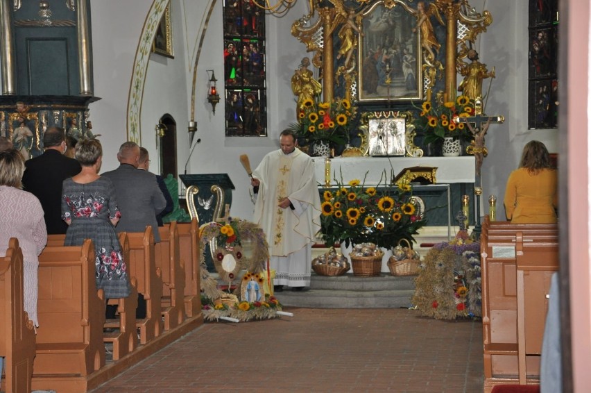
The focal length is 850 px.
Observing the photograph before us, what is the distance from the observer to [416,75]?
17266mm

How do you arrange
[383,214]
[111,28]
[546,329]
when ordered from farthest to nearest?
[111,28], [383,214], [546,329]

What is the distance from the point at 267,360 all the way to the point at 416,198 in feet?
21.4

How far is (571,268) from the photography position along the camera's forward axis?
1.19 metres

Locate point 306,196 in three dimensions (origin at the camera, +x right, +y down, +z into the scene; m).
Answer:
(0.13, 0.00, 10.54)

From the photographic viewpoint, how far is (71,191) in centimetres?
642

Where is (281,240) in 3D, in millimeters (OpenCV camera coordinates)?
(-169, 549, 10625)

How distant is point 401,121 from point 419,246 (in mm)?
3715

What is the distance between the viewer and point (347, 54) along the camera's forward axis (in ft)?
57.0

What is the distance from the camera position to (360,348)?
7492mm

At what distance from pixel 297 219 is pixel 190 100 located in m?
7.29

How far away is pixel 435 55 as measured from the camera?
17.2 metres

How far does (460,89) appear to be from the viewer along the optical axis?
1650 centimetres

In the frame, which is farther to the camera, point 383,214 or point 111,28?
point 111,28

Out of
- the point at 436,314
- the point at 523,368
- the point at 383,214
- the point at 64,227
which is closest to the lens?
the point at 523,368

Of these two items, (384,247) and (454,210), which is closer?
(384,247)

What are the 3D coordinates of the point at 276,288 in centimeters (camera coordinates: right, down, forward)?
(-24, 116, 1072)

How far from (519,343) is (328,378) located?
5.26ft

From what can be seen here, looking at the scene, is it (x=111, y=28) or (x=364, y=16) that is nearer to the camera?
(x=111, y=28)

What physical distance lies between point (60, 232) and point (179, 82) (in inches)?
396

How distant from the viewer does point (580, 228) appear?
1179 millimetres

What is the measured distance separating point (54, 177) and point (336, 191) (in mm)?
5004

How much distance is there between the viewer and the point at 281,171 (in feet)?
35.5
